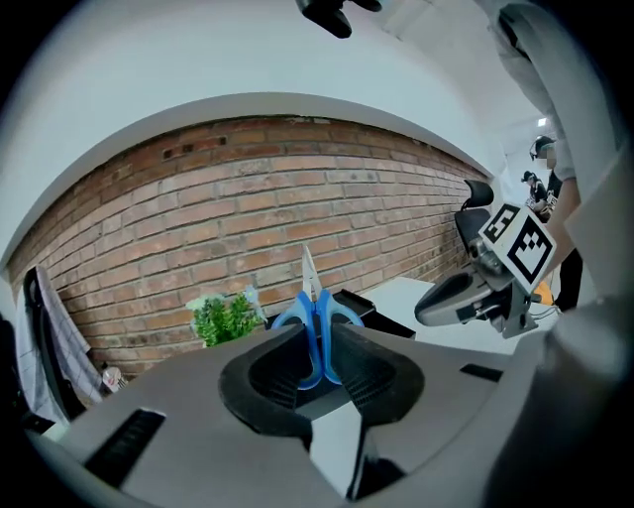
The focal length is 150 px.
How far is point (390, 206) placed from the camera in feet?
2.010

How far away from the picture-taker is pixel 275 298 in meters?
0.461

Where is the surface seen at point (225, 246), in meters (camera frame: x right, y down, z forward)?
(-0.273, -0.014, 0.405)

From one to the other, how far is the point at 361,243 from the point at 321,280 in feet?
0.683

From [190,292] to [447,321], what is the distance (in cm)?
59.8

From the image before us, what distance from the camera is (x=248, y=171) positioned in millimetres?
417

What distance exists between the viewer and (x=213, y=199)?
0.387 m

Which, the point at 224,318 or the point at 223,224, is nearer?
the point at 224,318

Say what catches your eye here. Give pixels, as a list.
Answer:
- scissors (314, 322)

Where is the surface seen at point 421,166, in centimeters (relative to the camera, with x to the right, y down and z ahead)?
(60.9, -49.8, 70.1)

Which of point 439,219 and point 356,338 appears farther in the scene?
point 439,219

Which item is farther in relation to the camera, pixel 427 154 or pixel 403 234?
pixel 427 154

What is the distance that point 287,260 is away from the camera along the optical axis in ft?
1.542

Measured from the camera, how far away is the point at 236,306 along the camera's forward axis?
288 millimetres

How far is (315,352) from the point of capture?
3.87 inches

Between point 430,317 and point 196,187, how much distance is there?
2.046 ft

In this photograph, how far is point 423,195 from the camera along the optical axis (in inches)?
27.66

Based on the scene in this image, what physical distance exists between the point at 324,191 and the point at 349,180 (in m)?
0.121
